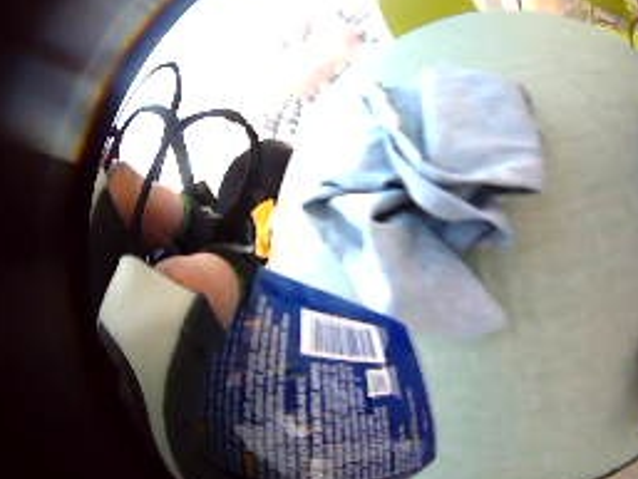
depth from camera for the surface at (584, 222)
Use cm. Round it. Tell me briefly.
Estimated at 5 cm.

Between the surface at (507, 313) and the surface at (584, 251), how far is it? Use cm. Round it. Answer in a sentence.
It comes to 9 cm.

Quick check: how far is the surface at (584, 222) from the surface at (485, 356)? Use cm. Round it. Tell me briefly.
Somewhere around 15 cm.

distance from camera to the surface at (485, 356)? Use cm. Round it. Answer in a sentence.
That's 11 cm.

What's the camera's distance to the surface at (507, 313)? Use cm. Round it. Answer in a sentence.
I'd say 10 cm.

